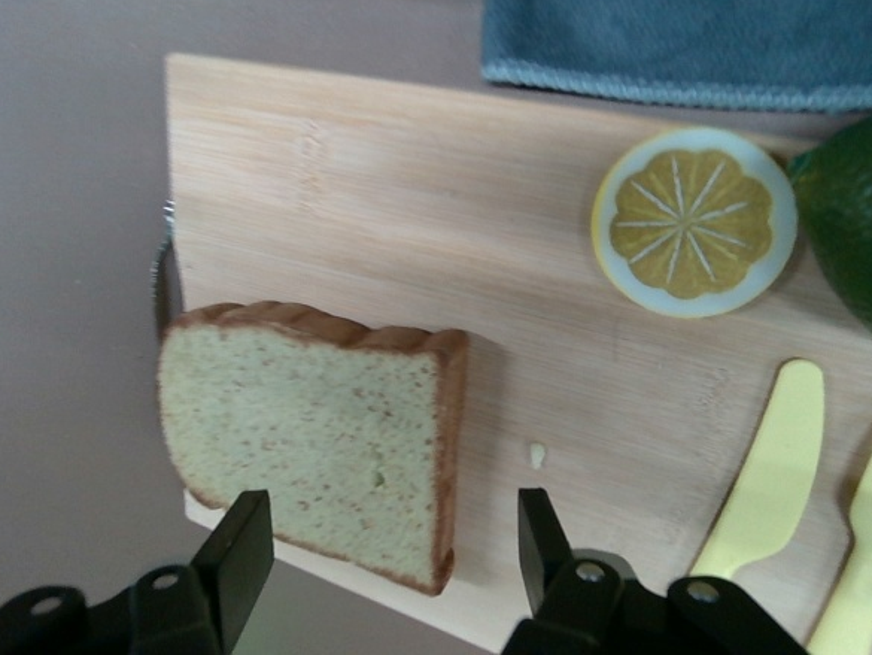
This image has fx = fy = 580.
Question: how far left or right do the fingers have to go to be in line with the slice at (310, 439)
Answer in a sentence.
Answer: Compared with the fingertips, the slice at (310, 439) sits off to the side by 0.040 m to the left.

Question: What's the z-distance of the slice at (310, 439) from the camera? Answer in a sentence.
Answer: The photo places the slice at (310, 439) at a depth of 0.242 m.

